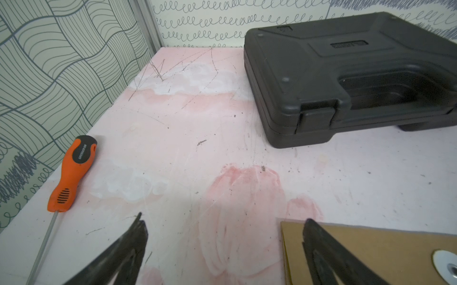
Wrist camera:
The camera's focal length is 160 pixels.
Prompt: How should I move, left or right, to get my gripper in line with the black case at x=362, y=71?
Response: Right.

Prompt: How far must I push the gripper forward so the fingertips line up with the black case?
Response: 4.7 inches.

Prompt: Say the depth of the orange screwdriver.
Response: 7.4 inches.

Prompt: If you want to line up with the orange screwdriver, is it a left or a right move?
Response: Left.

